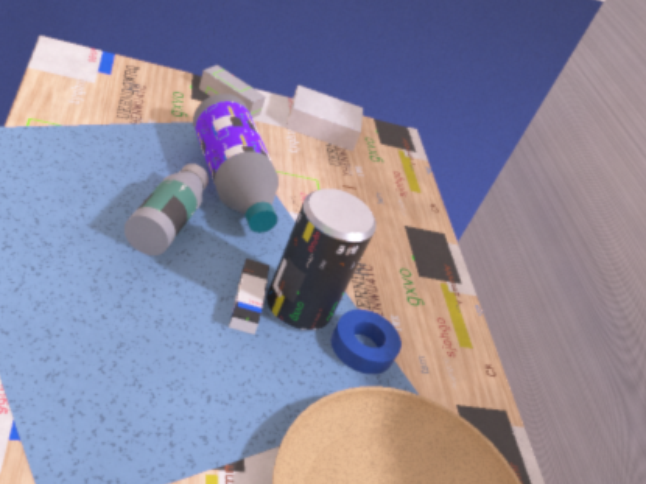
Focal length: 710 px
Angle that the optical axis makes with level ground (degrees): 37 deg
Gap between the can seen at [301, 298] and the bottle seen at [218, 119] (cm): 5 cm
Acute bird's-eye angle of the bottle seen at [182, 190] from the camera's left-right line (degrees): 74 deg
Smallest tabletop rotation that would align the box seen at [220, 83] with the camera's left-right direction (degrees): 32 deg
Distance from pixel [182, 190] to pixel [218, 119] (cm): 12 cm
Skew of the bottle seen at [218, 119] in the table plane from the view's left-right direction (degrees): 70 deg
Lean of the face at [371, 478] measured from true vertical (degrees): 90 deg
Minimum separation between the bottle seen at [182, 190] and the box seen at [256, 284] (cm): 7 cm
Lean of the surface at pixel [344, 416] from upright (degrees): 61 deg
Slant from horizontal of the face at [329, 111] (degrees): 1 deg
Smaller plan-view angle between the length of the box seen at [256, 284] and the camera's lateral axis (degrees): 86 deg
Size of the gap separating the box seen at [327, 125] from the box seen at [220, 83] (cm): 4 cm
